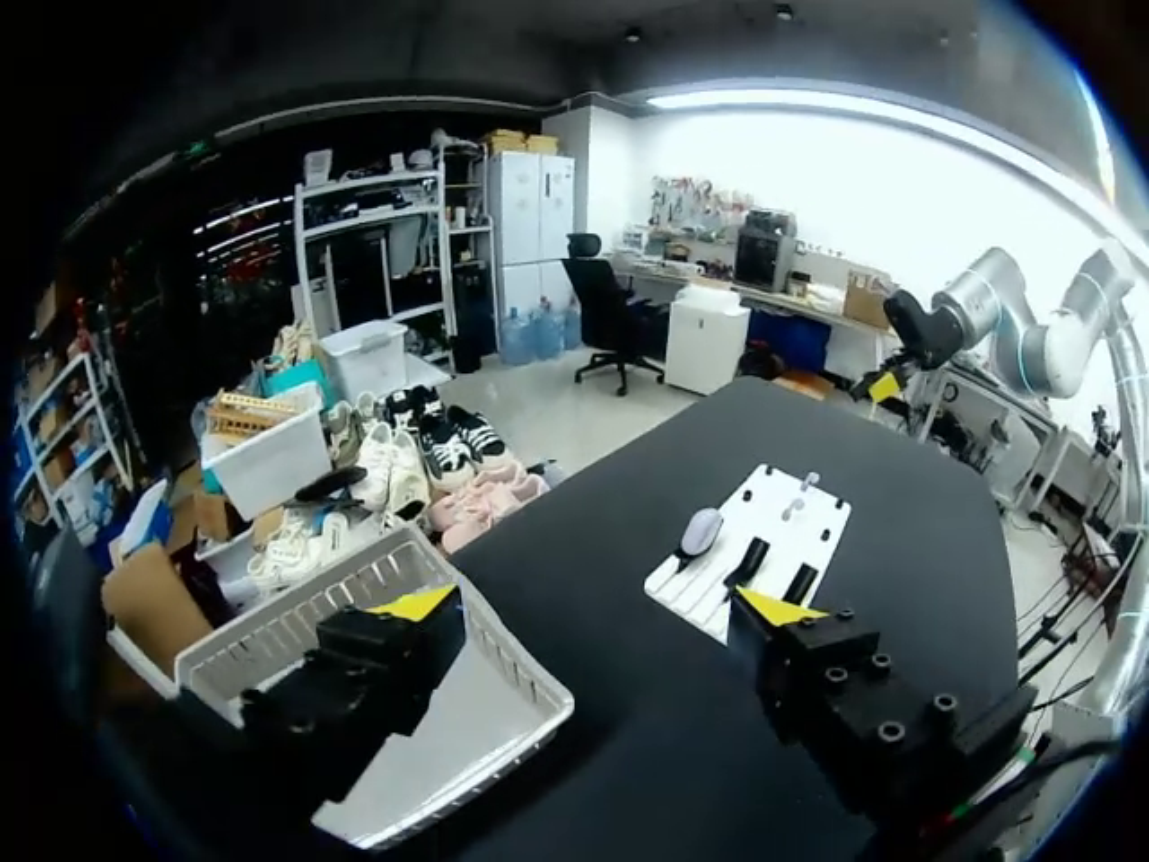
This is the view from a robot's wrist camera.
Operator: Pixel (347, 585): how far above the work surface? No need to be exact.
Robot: ~2 inches
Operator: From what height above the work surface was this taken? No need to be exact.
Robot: ~13 inches
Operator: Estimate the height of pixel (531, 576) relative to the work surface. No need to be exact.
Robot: ~0 inches
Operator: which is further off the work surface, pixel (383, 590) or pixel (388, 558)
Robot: pixel (388, 558)
